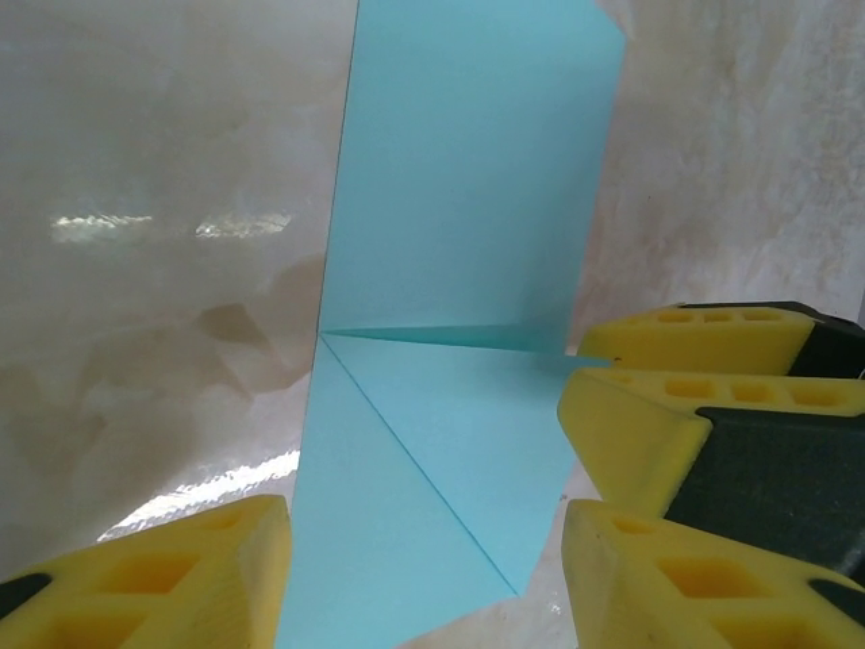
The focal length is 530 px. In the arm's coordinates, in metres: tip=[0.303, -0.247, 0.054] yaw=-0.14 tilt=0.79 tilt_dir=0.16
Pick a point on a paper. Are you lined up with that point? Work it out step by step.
Paper: at (437, 459)
Going straight down, the gripper lands at: (310, 449)
Offset right in the image: about 0.040 m
Offset up in the image: about -0.016 m
Image right, in the arm's axes = (cos(yaw), sin(yaw)) = (cos(-0.14), sin(-0.14)) = (0.990, -0.140)
Image up, in the arm's axes = (-sin(yaw), cos(yaw)) = (0.140, 0.990)
Move = offset right * image right + offset up * image up = 0.040 * (0.990, -0.140) + (-0.016) * (0.140, 0.990) = (0.037, -0.021) m
New position = tip + move = (0.303, -0.247) + (0.037, -0.021) = (0.340, -0.268) m
Length of the move = sqrt(0.037^2 + (-0.021)^2) = 0.043 m
Lined up (within 0.02 m)? 0.043 >= 0.02, so no
